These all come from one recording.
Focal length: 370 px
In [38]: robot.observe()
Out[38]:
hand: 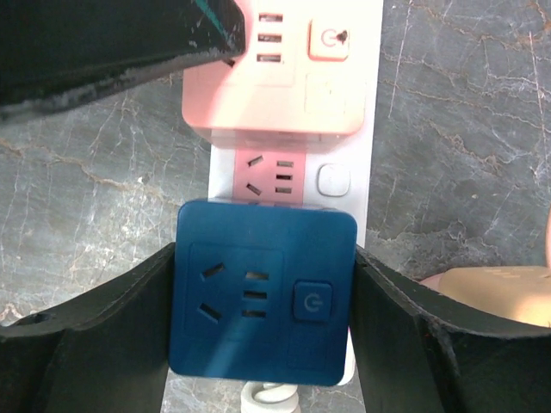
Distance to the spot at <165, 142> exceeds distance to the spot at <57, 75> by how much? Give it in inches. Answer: approx. 5.2 inches
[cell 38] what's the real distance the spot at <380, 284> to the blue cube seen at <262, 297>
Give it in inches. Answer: approx. 1.5 inches
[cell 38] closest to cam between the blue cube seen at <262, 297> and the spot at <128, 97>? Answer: the blue cube seen at <262, 297>
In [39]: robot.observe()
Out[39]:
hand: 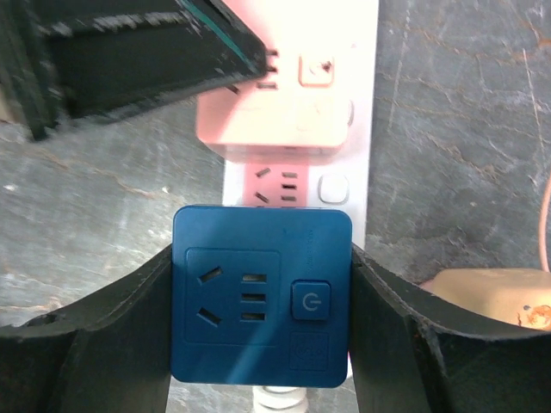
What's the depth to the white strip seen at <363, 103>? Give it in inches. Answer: approx. 8.0 inches
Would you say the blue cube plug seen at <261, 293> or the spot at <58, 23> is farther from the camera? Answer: the blue cube plug seen at <261, 293>
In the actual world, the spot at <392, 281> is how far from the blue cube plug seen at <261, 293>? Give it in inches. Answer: approx. 1.6 inches
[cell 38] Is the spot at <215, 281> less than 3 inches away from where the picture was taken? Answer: no
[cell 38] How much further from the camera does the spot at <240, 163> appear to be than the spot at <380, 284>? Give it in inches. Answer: approx. 3.0 inches
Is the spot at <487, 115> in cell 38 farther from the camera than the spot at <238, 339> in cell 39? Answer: yes
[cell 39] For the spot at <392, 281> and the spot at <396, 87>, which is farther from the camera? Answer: the spot at <396, 87>
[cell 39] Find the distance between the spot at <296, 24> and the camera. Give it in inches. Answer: approx. 5.6 inches
